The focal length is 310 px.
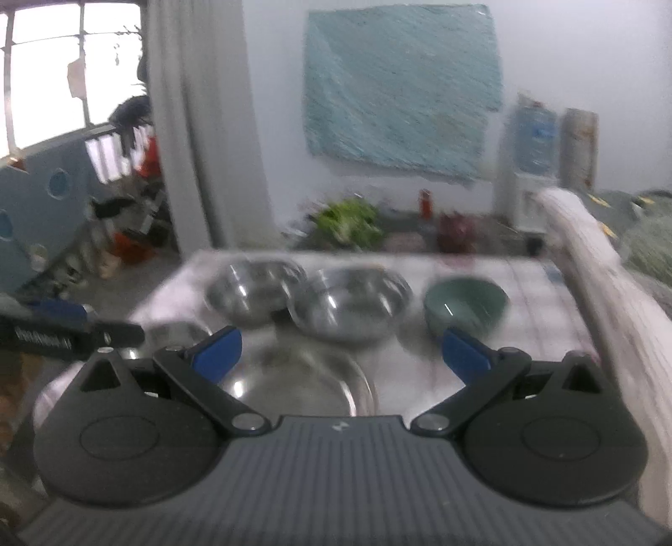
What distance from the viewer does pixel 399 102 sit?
74.04 inches

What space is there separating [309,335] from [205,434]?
32.8 cm

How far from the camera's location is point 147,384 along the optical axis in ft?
0.243

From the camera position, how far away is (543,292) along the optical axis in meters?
0.442

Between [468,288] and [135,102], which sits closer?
[468,288]

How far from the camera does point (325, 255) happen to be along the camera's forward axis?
0.649 m

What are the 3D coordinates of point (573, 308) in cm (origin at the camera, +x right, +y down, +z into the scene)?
(36.7, 8.1, 39.2)

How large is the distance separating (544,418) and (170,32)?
196.7 centimetres

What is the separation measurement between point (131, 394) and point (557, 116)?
2233 millimetres

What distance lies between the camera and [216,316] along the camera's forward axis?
488mm

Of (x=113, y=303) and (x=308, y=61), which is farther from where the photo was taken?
(x=308, y=61)

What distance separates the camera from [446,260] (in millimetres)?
576

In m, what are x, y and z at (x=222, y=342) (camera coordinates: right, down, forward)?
(-0.044, 0.032, 0.109)

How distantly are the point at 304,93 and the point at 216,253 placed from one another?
179.8 cm

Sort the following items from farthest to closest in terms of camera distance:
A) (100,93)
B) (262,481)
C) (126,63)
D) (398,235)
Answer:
(100,93) → (126,63) → (398,235) → (262,481)

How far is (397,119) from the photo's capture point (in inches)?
76.27

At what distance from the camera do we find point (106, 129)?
6.357 feet

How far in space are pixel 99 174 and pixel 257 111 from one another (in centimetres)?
154.7

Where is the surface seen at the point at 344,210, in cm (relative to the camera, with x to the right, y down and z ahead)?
(1.1, -12.1, 79.3)

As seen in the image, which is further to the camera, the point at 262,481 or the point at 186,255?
the point at 186,255

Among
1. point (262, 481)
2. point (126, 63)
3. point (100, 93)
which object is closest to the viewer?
point (262, 481)

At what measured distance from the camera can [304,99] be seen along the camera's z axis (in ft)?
6.853

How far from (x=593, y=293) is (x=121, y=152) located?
3071 mm
